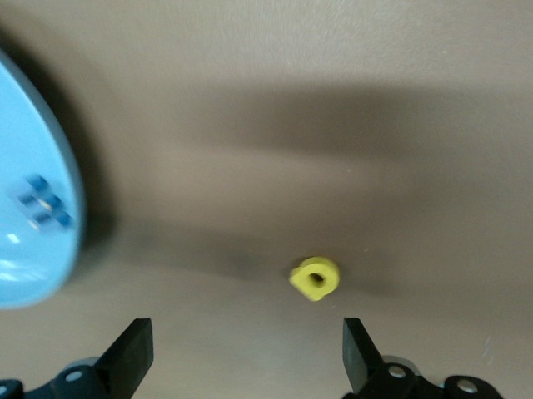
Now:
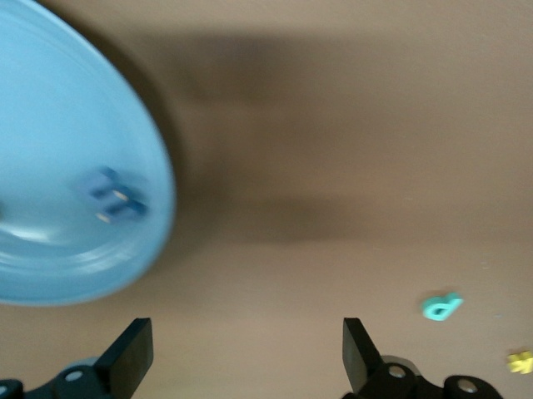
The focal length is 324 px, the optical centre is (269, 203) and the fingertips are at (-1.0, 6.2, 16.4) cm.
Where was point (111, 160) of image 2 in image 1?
[45, 170]
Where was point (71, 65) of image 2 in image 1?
out of view
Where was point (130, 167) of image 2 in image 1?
[60, 179]
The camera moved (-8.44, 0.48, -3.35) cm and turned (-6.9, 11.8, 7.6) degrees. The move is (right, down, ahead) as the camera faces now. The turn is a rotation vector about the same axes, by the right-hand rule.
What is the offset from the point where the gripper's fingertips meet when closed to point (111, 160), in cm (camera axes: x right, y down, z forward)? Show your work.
Match in image 1: (45, 170)
Lens distortion: small
Without the rotation = (45, 170) rotated by (6.9, -11.8, -7.6) degrees = (-83, 161)
Parallax in x = -83 - 111 = -194 px
Pixels from centre = -83 - 269 = -352 px
Depth = (focal length * move right - pixels from centre * move ahead) / parallax = (324 * (-8.44) - (-352) * (-3.35)) / (-194) = (-2734.56 - 1179.2) / (-194) = -3913.76 / (-194) = 20.2 cm
Right of the camera = (x - centre x) * depth / focal length = (111 - 269) * 20.2 / 324 = -9.9 cm
Down from the camera = (y - centre y) * depth / focal length = (160 - 203) * 20.2 / 324 = -2.7 cm
Offset = (right, down, depth) - fingertips = (-9.9, -2.7, 20.2) - (-1.0, 6.2, 16.4) = (-8.9, -8.9, 3.8) cm
Between the fingers? no
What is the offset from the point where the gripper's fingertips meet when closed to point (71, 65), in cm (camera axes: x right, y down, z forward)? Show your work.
Match in image 1: out of view, so can't triangulate
Estimated depth ≈ 16.5 cm
Right of the camera = (x - centre x) * depth / focal length = (71 - 269) * 16.5 / 324 = -10.1 cm
Down from the camera = (y - centre y) * depth / focal length = (65 - 203) * 16.5 / 324 = -7.0 cm
Offset = (right, down, depth) - fingertips = (-10.1, -7.0, 16.5) - (-1.0, 6.2, 16.4) = (-9.1, -13.2, 0.1) cm
Between the fingers? no
